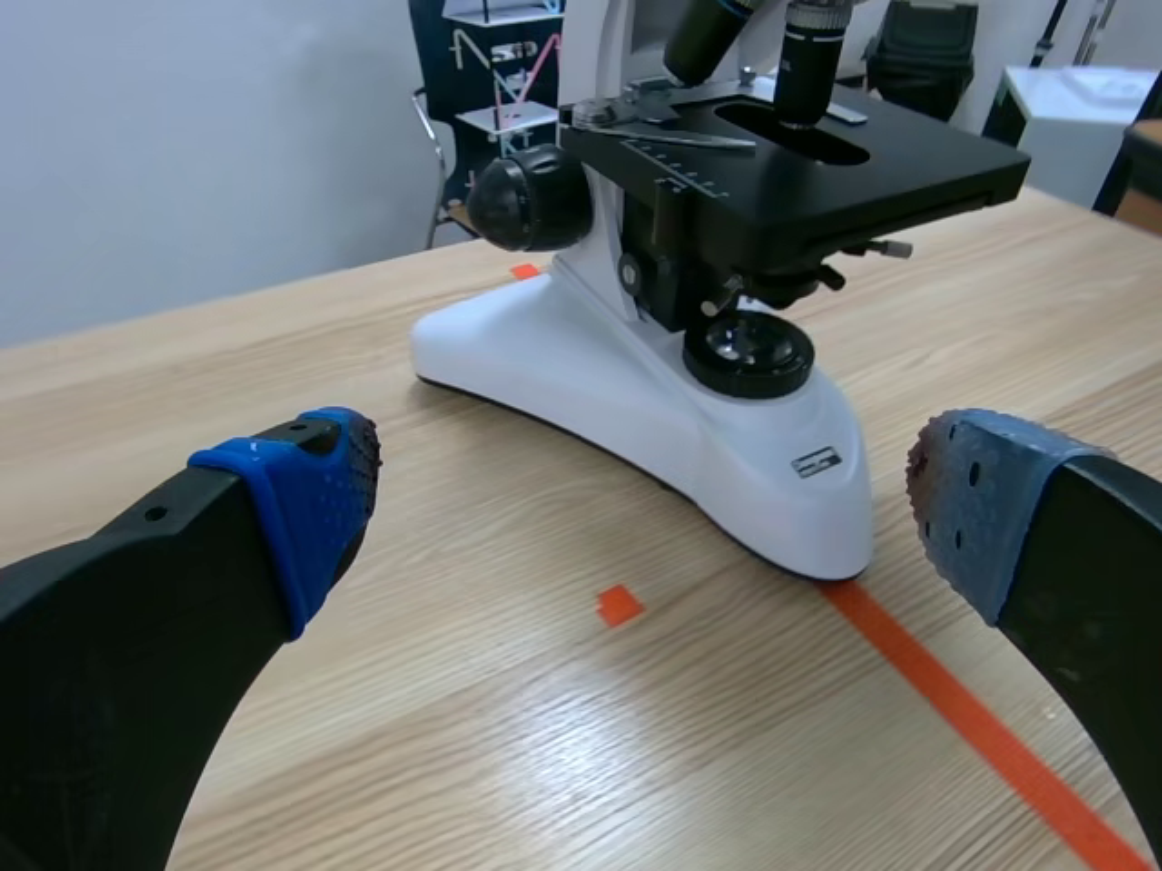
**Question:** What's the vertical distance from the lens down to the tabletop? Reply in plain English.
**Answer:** The camera is at 27.9cm.

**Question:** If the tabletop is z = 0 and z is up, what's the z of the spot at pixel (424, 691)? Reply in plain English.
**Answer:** Its height is 0.0cm.

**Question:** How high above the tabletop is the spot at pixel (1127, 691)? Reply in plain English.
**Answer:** It's 20.8cm up.

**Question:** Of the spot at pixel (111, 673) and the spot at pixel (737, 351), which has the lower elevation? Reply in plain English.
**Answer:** The spot at pixel (737, 351) is lower.

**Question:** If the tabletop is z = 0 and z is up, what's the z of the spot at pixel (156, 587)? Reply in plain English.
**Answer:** It's 21.9cm up.

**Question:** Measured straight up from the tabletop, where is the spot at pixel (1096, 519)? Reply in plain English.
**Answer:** It's 22.1cm up.

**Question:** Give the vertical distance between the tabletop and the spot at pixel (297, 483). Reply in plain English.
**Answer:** Its height is 21.1cm.

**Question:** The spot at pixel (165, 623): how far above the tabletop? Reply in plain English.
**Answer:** Its height is 21.4cm.

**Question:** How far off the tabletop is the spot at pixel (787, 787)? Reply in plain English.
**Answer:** Its height is 0.0cm.

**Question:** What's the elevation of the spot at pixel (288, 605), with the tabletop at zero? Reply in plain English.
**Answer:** Its height is 19.7cm.

